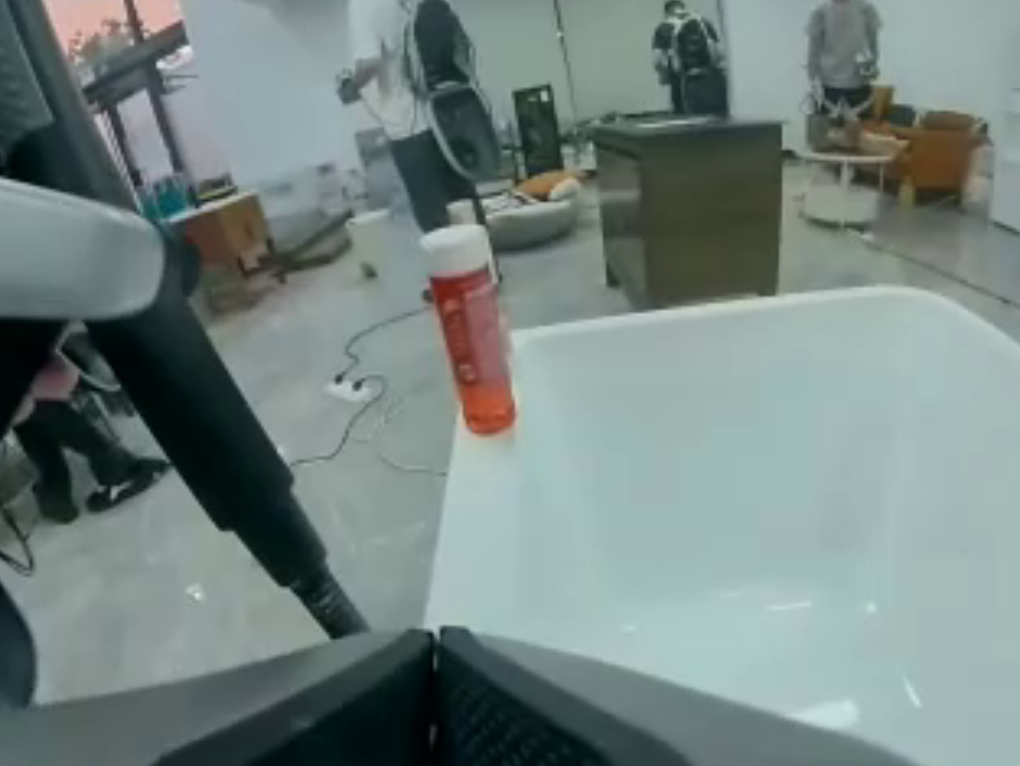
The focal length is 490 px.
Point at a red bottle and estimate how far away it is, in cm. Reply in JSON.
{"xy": [457, 252], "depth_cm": 43.5}
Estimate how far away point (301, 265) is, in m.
4.06
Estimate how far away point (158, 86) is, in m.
5.21
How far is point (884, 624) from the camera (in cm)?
60.5
